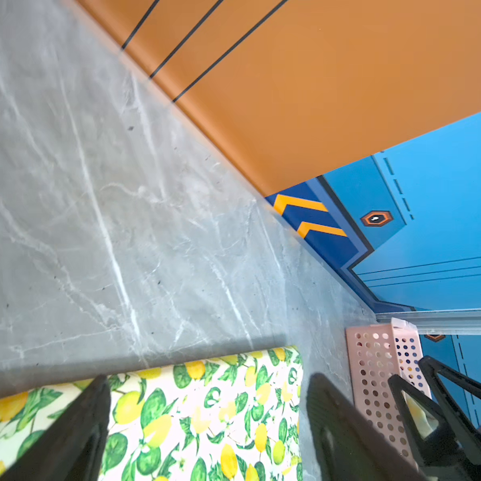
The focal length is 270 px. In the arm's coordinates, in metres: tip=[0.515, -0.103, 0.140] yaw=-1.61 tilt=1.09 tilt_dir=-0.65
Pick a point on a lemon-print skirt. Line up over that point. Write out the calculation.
Lemon-print skirt: at (203, 419)
Where the gripper would land: (70, 367)
Gap right in the image ~ 0.111 m
Gap up in the image ~ -0.045 m
Image right, in the arm's axes = (cos(yaw), sin(yaw)) = (cos(-1.61), sin(-1.61)) = (-0.039, -0.999)
Image up, in the arm's axes = (-sin(yaw), cos(yaw)) = (0.999, -0.039)
Move = gap right * image right + gap up * image up = 0.111 * (-0.039, -0.999) + (-0.045) * (0.999, -0.039) = (-0.049, -0.109) m
Goal = tip + move = (0.515, -0.103) + (-0.049, -0.109) = (0.466, -0.212) m
Length of the move = sqrt((-0.049)**2 + (-0.109)**2) = 0.120 m
Lined up before the move (within 0.02 m)? 0.120 >= 0.02, so no
